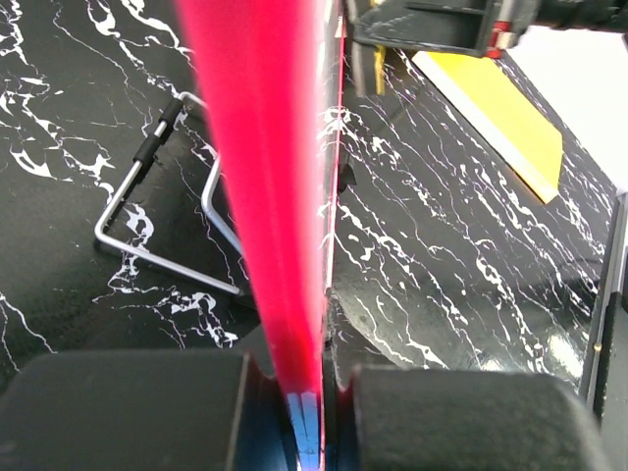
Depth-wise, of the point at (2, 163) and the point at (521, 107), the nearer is the point at (2, 163).
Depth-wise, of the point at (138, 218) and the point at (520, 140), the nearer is the point at (138, 218).
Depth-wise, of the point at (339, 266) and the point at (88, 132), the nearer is the point at (88, 132).
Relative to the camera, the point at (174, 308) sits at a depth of 10.0 inches.
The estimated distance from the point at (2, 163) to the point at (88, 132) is 2.2 inches.
